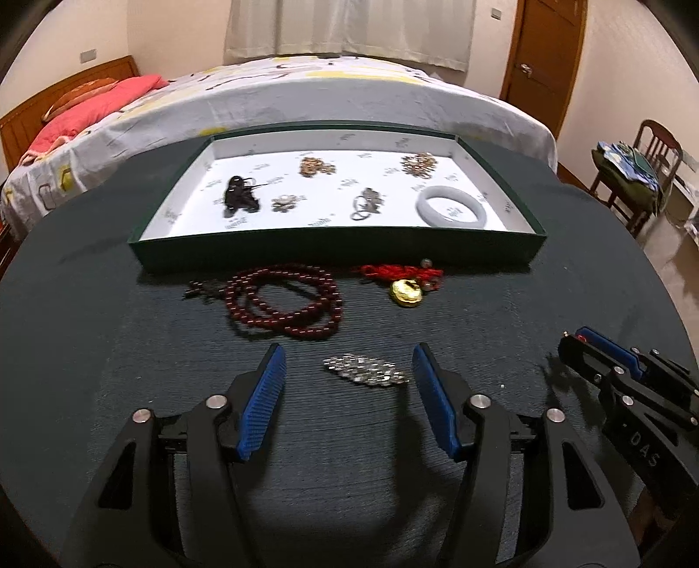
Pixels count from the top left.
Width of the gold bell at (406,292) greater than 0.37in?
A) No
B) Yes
B
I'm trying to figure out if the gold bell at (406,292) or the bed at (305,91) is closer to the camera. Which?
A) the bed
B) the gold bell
B
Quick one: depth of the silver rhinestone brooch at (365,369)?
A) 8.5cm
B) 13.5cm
B
